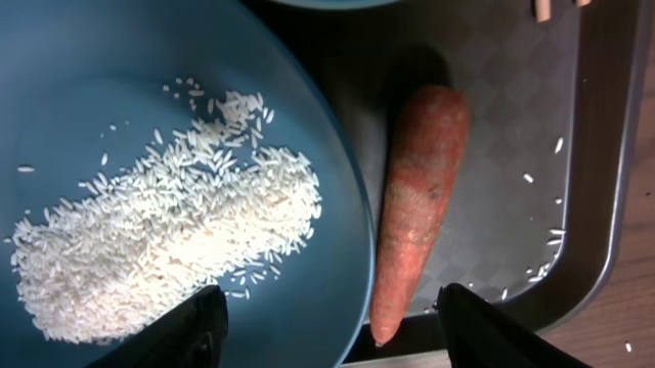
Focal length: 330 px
(1) Which side edge of the image, left or right, would the plate at column 94, row 55 reach if pushed sideways along the longest route out?
A. right
B. left
Solution: A.
(2) If the camera panned left, would the carrot's distance from the centre of the view grow?
A. no
B. yes
Solution: B.
(3) As a diptych made by cutting this image in two, which panel omits the carrot, right or left?
A. right
B. left
Solution: B.
